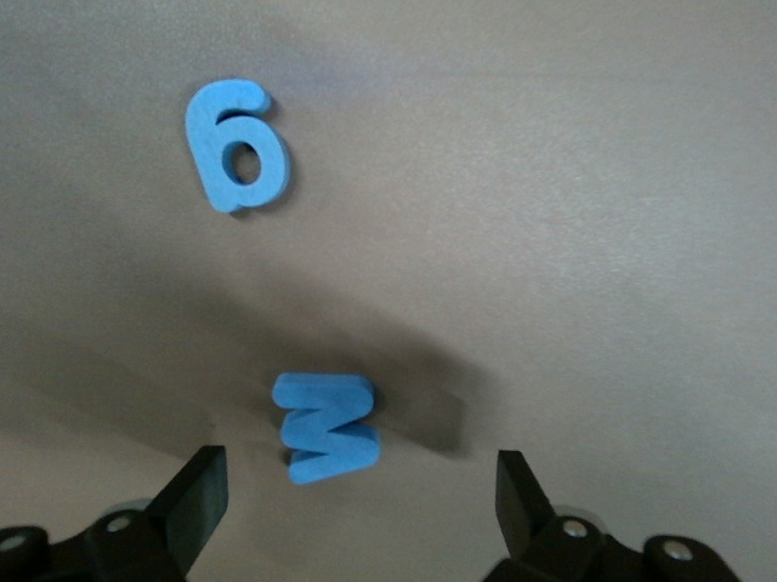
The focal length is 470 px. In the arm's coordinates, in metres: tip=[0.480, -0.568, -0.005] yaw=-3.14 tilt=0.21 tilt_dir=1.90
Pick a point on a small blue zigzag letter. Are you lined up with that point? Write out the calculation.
Small blue zigzag letter: at (325, 427)
Going straight down, the gripper lands at: (362, 471)
Offset right in the image: about -0.011 m
Offset up in the image: about 0.023 m
Image right, in the arm's axes = (cos(yaw), sin(yaw)) = (cos(-3.14), sin(-3.14)) = (-1.000, -0.002)
Image up, in the arm's axes = (-sin(yaw), cos(yaw)) = (0.002, -1.000)
Move = offset right * image right + offset up * image up = -0.011 * (-1.000, -0.002) + 0.023 * (0.002, -1.000) = (0.011, -0.023) m
Goal = tip + move = (0.480, -0.568) + (0.011, -0.023) = (0.491, -0.591) m
Length of the move = sqrt(0.011^2 + (-0.023)^2) = 0.025 m
Lined up (within 0.02 m)? 0.025 >= 0.02, so no
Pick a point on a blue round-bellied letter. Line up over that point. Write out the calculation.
Blue round-bellied letter: at (237, 146)
Going straight down, the gripper lands at: (362, 471)
Offset right in the image: about -0.030 m
Offset up in the image: about 0.110 m
Image right, in the arm's axes = (cos(yaw), sin(yaw)) = (cos(-3.14), sin(-3.14)) = (-1.000, -0.002)
Image up, in the arm's axes = (-sin(yaw), cos(yaw)) = (0.002, -1.000)
Move = offset right * image right + offset up * image up = -0.030 * (-1.000, -0.002) + 0.110 * (0.002, -1.000) = (0.030, -0.110) m
Goal = tip + move = (0.480, -0.568) + (0.030, -0.110) = (0.510, -0.678) m
Length of the move = sqrt(0.030^2 + (-0.110)^2) = 0.114 m
Lined up already (within 0.02 m)? 0.114 >= 0.02, so no
